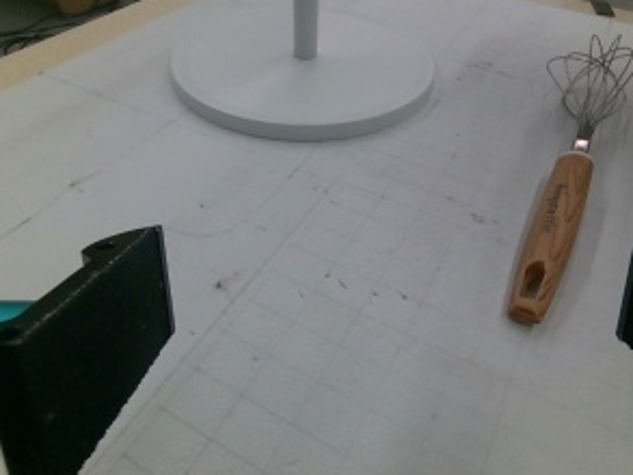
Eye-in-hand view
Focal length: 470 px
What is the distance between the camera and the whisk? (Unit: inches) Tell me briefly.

I'd say 16.2 in.

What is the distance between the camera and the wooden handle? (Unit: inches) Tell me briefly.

I'd say 9.0 in.

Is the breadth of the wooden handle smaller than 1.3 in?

Yes

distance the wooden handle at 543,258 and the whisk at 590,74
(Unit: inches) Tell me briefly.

Looks like 10.4 in.

